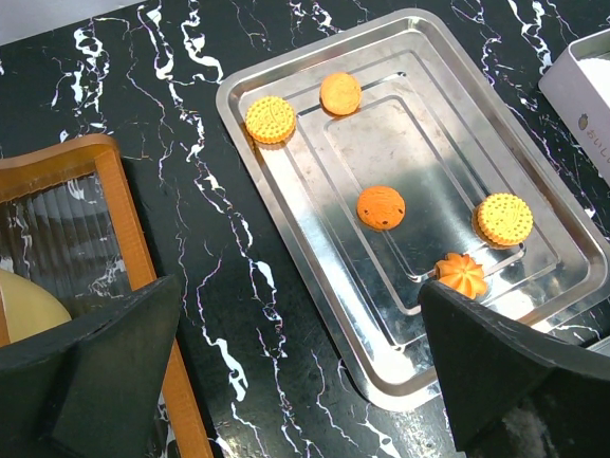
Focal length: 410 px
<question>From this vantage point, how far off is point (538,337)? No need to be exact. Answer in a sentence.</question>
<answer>It's about 93 mm away.</answer>
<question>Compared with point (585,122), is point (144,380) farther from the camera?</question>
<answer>no</answer>
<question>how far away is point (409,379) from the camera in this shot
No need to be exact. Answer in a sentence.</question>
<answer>It's about 331 mm away.</answer>
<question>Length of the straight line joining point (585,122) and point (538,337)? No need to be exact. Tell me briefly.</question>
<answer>~391 mm</answer>
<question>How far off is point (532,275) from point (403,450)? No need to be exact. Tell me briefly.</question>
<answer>Roughly 188 mm in a straight line.</answer>
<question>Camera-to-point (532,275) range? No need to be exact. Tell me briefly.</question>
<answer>363 mm or so.</answer>
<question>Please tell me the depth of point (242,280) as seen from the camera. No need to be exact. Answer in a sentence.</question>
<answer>The depth is 357 mm.</answer>
